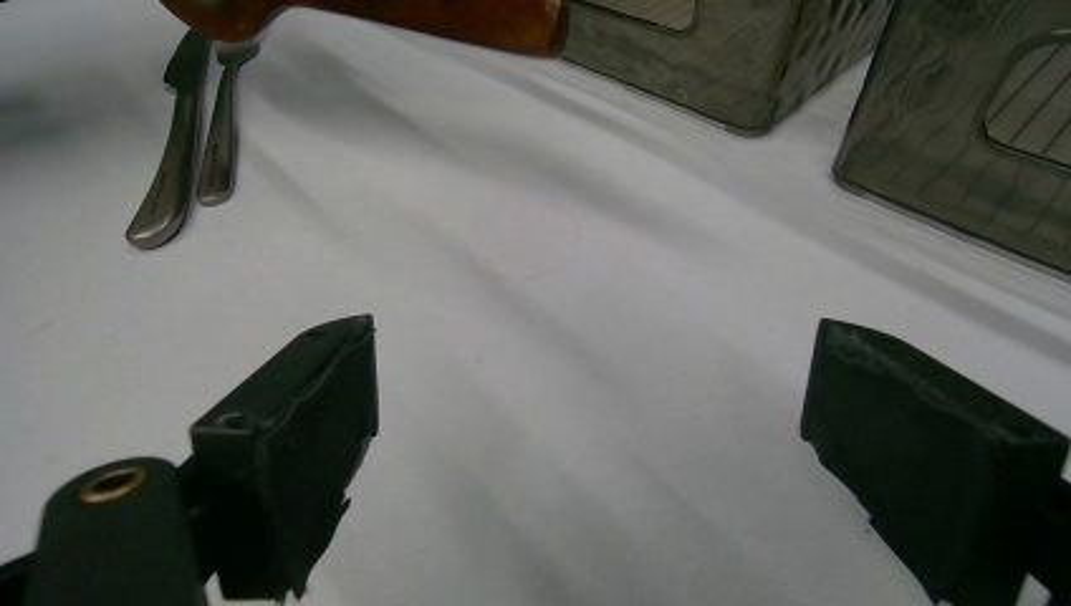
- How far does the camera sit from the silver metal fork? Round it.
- approx. 22 cm
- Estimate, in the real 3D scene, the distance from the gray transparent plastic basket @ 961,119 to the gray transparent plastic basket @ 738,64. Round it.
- approx. 7 cm
